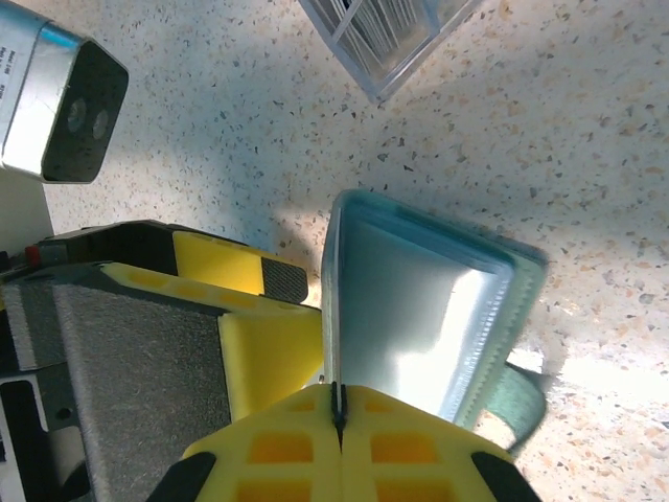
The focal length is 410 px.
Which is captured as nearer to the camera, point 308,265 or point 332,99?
point 332,99

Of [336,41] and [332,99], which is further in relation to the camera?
[332,99]

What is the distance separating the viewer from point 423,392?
0.153 m

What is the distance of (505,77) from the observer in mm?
128

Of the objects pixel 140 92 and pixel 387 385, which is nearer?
pixel 387 385

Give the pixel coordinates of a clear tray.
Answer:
(389, 35)

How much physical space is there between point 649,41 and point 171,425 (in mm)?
154

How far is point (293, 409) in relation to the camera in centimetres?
7.8

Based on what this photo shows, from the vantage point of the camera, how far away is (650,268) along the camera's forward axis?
0.116 m

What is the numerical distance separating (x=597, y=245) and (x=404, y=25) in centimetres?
9.4

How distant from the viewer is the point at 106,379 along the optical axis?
91 millimetres

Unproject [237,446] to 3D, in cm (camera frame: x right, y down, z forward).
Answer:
(-1.6, 3.1, 6.6)

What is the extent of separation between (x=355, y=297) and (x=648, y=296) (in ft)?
0.290

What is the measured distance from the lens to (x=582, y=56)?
0.115 m

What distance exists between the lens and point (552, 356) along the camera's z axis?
0.453ft

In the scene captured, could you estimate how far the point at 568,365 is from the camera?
13.6cm

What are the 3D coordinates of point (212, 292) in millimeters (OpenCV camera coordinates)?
(-33, 10, 108)
